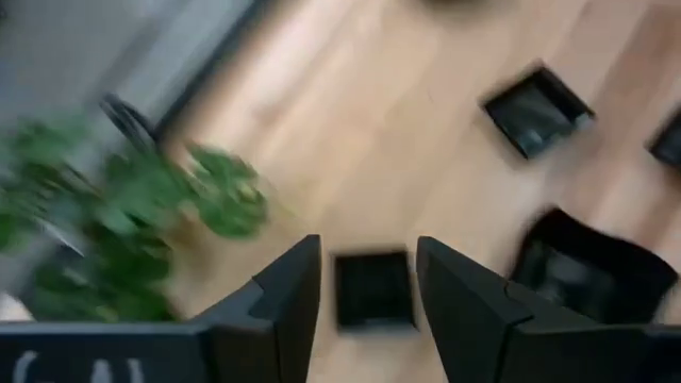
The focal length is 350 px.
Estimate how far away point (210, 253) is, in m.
0.32
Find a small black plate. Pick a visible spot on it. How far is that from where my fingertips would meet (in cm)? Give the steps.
Where the fingertips would meet: at (374, 255), depth ≈ 11.0 cm
Small black plate: at (537, 112), depth ≈ 27.1 cm
Ahead = object depth − fingertip depth = 27.1 − 11.0 = 16.1 cm
Right of the fingertips ≈ 14.5 cm
Down from the fingertips ≈ -8.4 cm
Distance = √(ahead² + right² + down²) = √(16.1² + 14.5² + (-8.4)²) = 23.2 cm
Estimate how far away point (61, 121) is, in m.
0.24
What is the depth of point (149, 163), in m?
0.27
